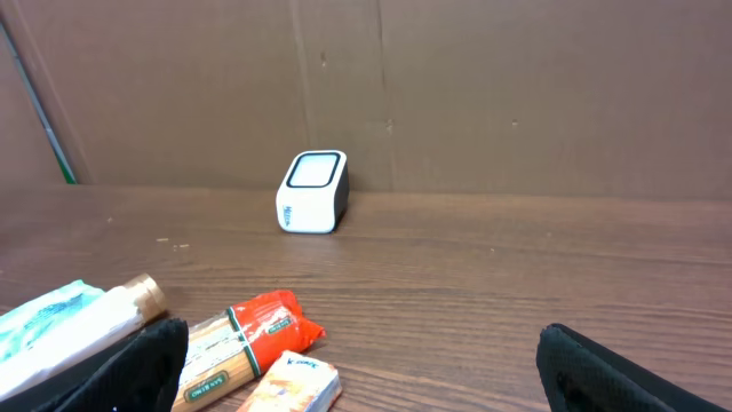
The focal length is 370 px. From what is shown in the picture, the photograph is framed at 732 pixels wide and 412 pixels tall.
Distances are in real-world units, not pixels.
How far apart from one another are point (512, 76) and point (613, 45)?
0.403ft

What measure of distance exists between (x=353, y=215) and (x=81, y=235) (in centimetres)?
46.8

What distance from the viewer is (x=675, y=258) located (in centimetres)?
40.7

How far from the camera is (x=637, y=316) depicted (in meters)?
0.336

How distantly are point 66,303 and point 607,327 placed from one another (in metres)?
0.549

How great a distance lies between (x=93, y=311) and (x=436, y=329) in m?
0.334

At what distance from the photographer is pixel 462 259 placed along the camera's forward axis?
1.470 ft

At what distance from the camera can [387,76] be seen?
0.582 metres

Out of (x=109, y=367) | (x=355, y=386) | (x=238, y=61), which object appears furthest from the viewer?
(x=238, y=61)

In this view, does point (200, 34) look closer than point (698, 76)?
No

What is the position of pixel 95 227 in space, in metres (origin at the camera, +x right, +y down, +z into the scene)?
(-0.473, 0.040, 0.651)

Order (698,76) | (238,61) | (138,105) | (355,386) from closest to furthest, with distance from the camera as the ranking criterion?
(355,386) → (698,76) → (238,61) → (138,105)

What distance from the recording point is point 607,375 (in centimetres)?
6.8

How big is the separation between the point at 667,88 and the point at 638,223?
17.7cm

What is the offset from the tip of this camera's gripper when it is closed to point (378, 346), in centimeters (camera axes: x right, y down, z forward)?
(1.4, 9.5, 24.5)

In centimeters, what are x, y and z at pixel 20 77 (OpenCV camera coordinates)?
(-80.8, -30.0, 86.8)

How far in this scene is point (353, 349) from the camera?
338mm

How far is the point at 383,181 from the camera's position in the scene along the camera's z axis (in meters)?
0.663

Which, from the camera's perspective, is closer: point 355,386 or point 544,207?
point 355,386

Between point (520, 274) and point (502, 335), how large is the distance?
10.1 centimetres

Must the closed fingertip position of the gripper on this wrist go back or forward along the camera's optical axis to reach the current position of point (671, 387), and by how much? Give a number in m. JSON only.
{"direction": "back", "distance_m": 0.034}

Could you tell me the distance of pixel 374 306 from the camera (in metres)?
0.389

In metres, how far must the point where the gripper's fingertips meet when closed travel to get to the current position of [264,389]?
0.216

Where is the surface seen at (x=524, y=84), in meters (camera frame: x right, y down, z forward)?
(0.229, -0.170, 0.523)

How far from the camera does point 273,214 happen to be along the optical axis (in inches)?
24.52

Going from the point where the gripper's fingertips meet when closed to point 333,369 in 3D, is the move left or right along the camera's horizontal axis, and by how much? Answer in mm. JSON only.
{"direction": "left", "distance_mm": 23}

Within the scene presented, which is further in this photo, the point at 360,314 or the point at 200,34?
the point at 200,34
